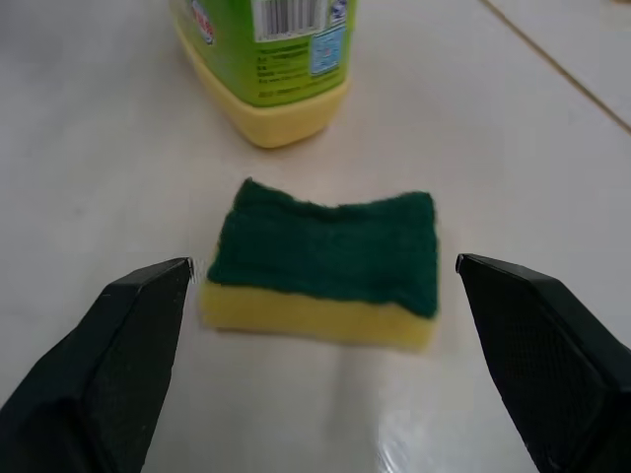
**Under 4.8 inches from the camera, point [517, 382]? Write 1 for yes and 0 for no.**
1

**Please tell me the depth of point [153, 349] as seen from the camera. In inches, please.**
3.0

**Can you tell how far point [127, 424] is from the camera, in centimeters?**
6.5

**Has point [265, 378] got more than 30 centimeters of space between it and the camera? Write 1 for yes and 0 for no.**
0

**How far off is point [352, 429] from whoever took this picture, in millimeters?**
130

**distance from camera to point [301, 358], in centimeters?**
13.7

